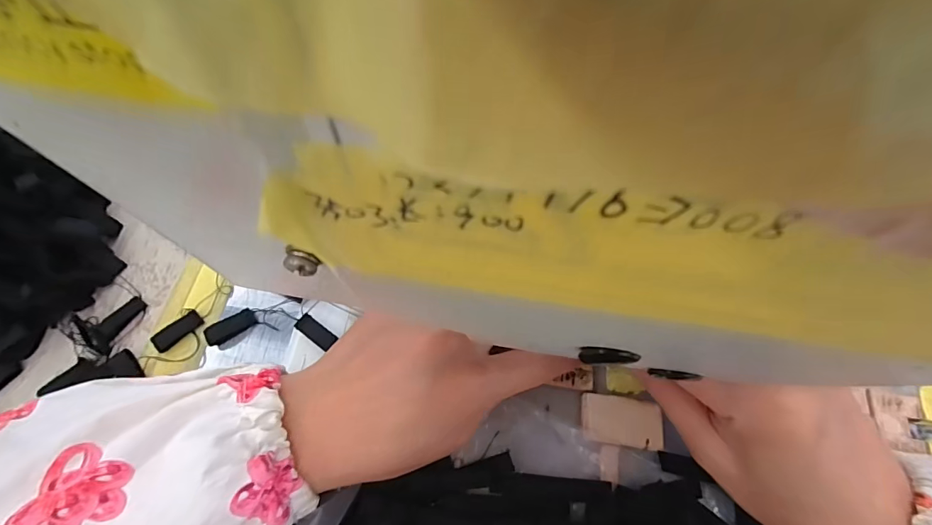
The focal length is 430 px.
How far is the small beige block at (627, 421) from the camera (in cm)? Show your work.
Opposite edges: (580, 414), (662, 428)
Actual size: about 4.1 cm
Apparent size = sqrt((662 - 580)^2 + (428 - 414)^2) = 83 px
Distance = focal length * actual size / apparent size = 430 * 4.1 / 83 = 21.2 cm
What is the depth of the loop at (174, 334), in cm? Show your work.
Opposite edges: (154, 347), (199, 314)
Actual size: about 3.1 cm
Apparent size = sqrt((199 - 154)^2 + (347 - 314)^2) = 56 px
Distance = focal length * actual size / apparent size = 430 * 3.1 / 56 = 23.8 cm
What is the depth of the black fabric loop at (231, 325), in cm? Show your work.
Opposite edges: (205, 340), (256, 314)
Actual size: about 3.1 cm
Apparent size = sqrt((256 - 205)^2 + (340 - 314)^2) = 57 px
Distance = focal length * actual size / apparent size = 430 * 3.1 / 57 = 23.4 cm
